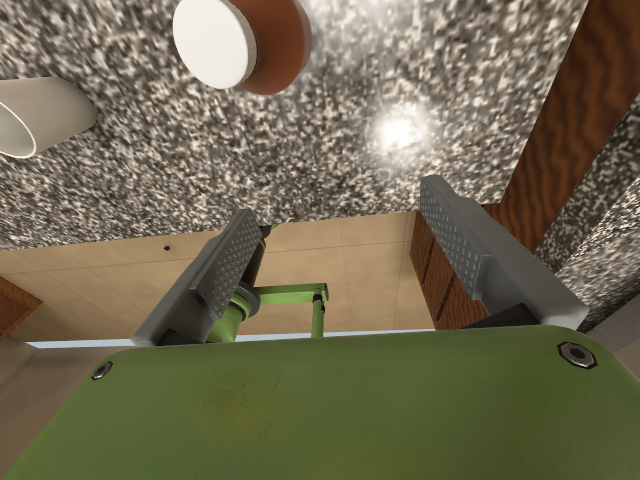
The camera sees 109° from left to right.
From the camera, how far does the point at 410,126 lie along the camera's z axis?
289 millimetres

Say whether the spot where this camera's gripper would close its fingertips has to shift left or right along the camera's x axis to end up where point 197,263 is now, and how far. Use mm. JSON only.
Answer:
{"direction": "left", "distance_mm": 65}

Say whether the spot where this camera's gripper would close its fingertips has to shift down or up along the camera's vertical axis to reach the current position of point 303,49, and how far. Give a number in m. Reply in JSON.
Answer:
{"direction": "up", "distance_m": 0.124}

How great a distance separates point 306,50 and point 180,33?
120 millimetres

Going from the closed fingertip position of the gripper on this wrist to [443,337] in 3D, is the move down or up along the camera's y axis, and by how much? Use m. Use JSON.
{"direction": "down", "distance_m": 0.038}

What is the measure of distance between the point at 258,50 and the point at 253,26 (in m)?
0.010

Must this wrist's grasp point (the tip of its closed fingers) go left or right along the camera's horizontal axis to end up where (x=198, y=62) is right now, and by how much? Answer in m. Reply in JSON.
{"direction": "left", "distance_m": 0.066}

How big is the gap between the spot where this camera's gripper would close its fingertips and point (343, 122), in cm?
19.5

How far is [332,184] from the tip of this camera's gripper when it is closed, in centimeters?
21.4

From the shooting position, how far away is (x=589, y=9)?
372mm

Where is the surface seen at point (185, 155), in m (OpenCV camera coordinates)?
(-0.193, -0.121, 0.326)

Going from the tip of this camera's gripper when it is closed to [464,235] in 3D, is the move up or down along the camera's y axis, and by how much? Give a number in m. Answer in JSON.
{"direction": "down", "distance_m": 0.018}

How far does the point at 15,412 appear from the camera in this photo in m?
2.691

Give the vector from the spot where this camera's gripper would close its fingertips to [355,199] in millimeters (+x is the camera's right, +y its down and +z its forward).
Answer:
(49, -45, 219)

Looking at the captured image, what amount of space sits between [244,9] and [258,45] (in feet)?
0.061

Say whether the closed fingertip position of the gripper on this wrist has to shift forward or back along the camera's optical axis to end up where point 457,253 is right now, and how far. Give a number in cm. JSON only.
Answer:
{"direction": "back", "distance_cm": 5.4}

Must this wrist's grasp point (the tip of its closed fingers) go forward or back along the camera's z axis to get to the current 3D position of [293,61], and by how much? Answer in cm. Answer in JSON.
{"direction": "forward", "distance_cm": 2.2}

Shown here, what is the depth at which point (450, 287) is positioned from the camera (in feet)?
3.398

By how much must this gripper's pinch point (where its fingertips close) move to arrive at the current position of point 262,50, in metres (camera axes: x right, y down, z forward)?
(-0.042, -0.092, -0.010)

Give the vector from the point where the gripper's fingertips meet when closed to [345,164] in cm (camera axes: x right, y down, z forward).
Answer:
(2.8, -8.8, 18.1)
